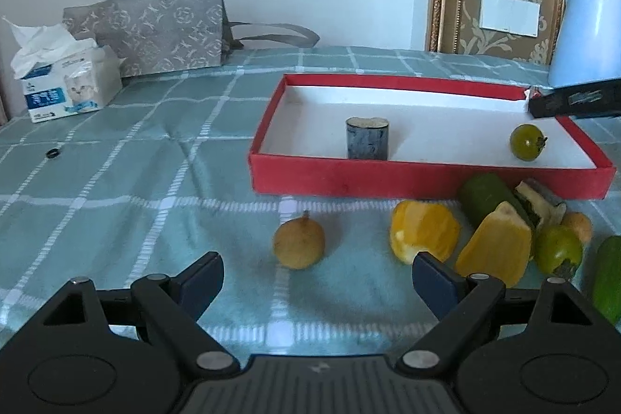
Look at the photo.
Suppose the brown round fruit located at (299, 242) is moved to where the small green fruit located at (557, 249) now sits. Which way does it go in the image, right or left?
right

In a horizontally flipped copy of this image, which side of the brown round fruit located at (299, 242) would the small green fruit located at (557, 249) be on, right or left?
left

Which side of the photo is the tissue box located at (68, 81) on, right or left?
left

